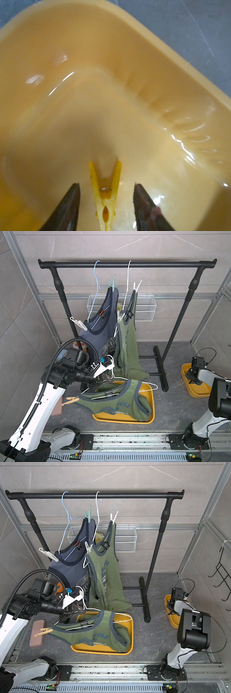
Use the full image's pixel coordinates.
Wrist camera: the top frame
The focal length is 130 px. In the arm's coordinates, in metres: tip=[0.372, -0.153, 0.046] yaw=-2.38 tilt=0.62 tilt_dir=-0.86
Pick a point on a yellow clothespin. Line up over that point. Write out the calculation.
Yellow clothespin: at (105, 202)
Spot straight below the gripper: (108, 177)
Gap right in the picture ≈ -0.002 m
Gap up in the picture ≈ -0.015 m
Picture right, in the arm's axes = (cos(yaw), sin(yaw)) = (cos(-2.38), sin(-2.38)) = (-0.724, -0.690)
Picture up, in the arm's axes = (-sin(yaw), cos(yaw)) = (0.690, -0.724)
Move = gap right × picture right + gap up × picture up = -0.002 × (-0.724, -0.690) + (-0.015) × (0.690, -0.724) = (-0.009, 0.012) m
Target = tip + move = (0.372, -0.153) + (-0.009, 0.012) = (0.363, -0.141) m
Length of the move = √((-0.009)² + 0.012²) = 0.015 m
Already lined up (within 0.02 m)? 0.015 < 0.02, so yes
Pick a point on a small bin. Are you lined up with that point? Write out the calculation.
Small bin: at (70, 39)
Spot straight below the gripper: (108, 177)
Gap right in the picture ≈ -0.031 m
Gap up in the picture ≈ 0.105 m
Picture right, in the arm's axes = (cos(yaw), sin(yaw)) = (cos(-2.38), sin(-2.38)) = (-0.724, -0.690)
Picture up, in the arm's axes = (-sin(yaw), cos(yaw)) = (0.690, -0.724)
Move = gap right × picture right + gap up × picture up = -0.031 × (-0.724, -0.690) + 0.105 × (0.690, -0.724) = (0.095, -0.055) m
Target = tip + move = (0.372, -0.153) + (0.095, -0.055) = (0.467, -0.208) m
Length of the move = √(0.095² + (-0.055)²) = 0.110 m
Lined up (within 0.02 m)? 0.110 ≥ 0.02, so no
